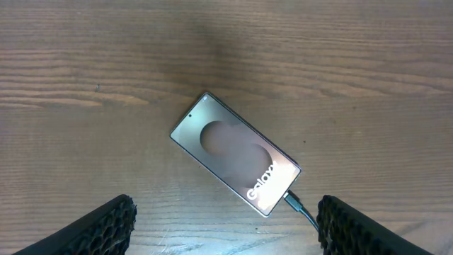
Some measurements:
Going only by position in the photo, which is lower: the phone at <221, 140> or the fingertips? The fingertips.
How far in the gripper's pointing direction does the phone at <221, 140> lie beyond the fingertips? 0.186 m.
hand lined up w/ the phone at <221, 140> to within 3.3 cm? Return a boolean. False
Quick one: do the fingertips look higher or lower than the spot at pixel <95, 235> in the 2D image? Higher.
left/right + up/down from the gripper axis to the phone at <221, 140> 0.009 m left, then 0.072 m down.
